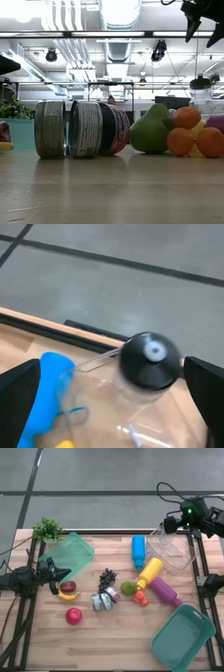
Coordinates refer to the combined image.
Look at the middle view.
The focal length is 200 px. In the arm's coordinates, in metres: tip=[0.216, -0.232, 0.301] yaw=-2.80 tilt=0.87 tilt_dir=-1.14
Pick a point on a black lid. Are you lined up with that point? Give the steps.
Black lid: at (150, 356)
Going straight down, the gripper lands at: (121, 424)
Error right in the picture ≈ 0.040 m
Error up in the picture ≈ 0.061 m
Picture right, in the arm's axes = (cos(yaw), sin(yaw)) = (cos(-2.80), sin(-2.80)) = (-0.942, -0.335)
Picture up, in the arm's axes = (-sin(yaw), cos(yaw)) = (0.335, -0.942)
Move = error right × picture right + error up × picture up = 0.040 × (-0.942, -0.335) + 0.061 × (0.335, -0.942) = (-0.017, -0.071) m
Target = tip + move = (0.216, -0.232) + (-0.017, -0.071) = (0.199, -0.303) m
Distance to move = √((-0.017)² + (-0.071)²) = 0.073 m
Lined up (within 0.02 m)? 0.073 ≥ 0.02, so no
